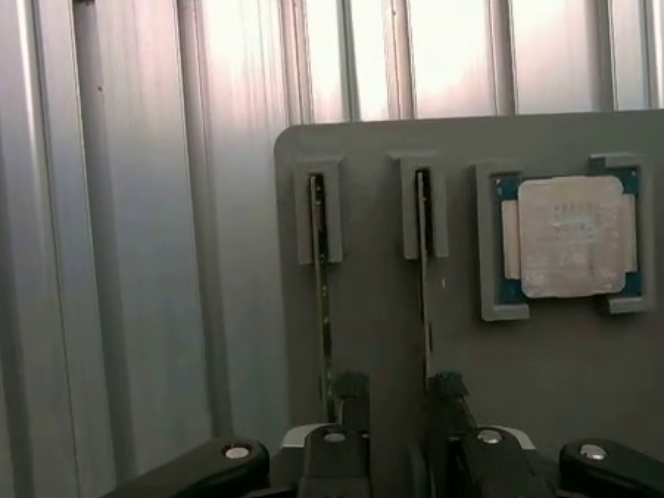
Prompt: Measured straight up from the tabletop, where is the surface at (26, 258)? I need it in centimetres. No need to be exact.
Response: Measured up from the tabletop, the surface at (26, 258) is at 0 cm.

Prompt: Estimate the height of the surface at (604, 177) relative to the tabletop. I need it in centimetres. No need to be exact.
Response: Relative to the tabletop, the height of the surface at (604, 177) is 2 cm.

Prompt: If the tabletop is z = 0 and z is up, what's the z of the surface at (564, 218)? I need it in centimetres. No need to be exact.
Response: The surface at (564, 218) is 2 cm above the tabletop.

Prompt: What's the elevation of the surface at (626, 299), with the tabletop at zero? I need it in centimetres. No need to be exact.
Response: Measured up from the tabletop, the surface at (626, 299) is at 2 cm.

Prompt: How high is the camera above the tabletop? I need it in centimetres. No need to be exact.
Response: The lens's height over the tabletop is 23 cm.

